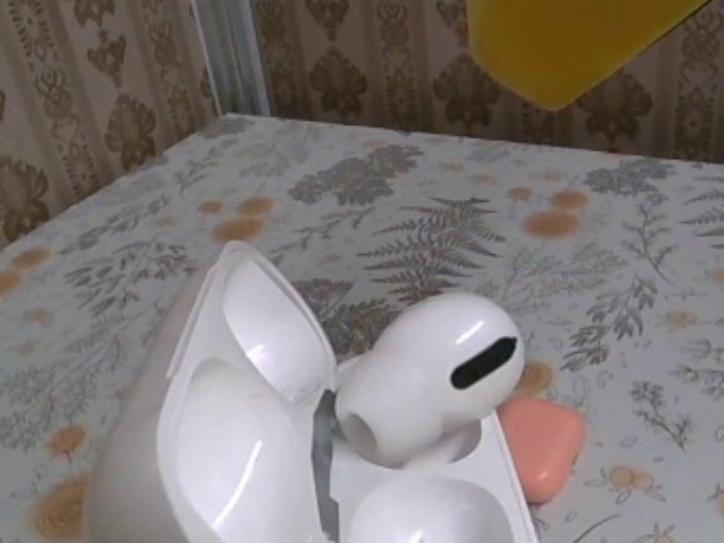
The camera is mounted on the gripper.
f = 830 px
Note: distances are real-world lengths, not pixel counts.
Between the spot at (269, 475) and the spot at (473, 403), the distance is 3.1 cm.
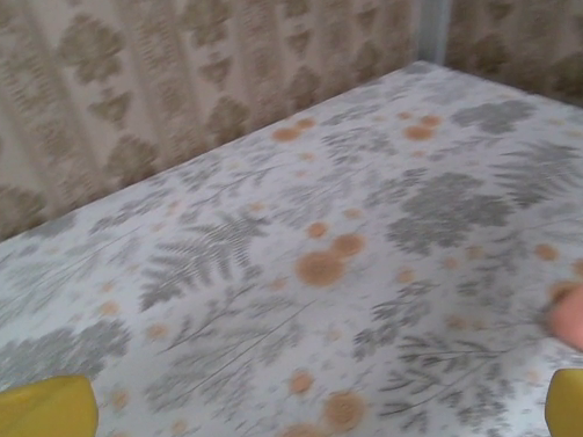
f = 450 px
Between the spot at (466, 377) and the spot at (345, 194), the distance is 24.8 cm.
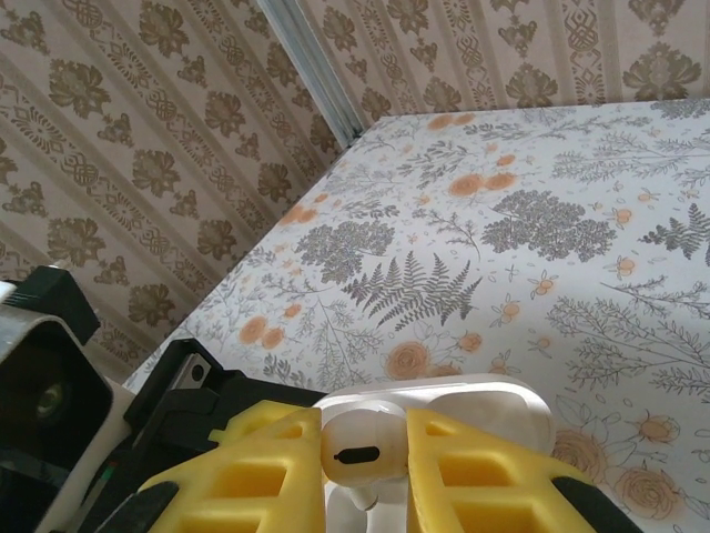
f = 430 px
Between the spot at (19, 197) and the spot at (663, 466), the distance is 68.1 cm.
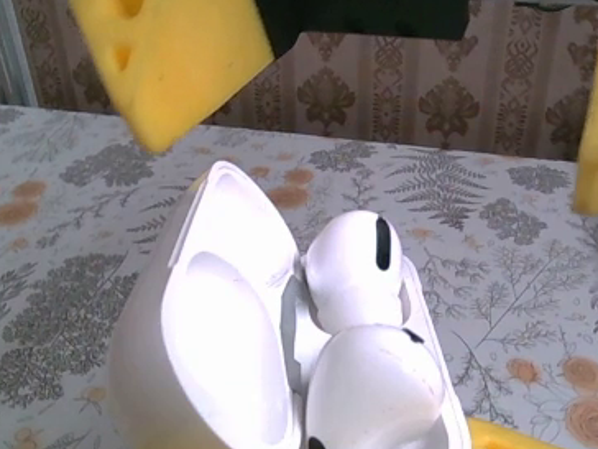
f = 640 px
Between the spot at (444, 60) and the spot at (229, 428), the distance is 67.1 cm.
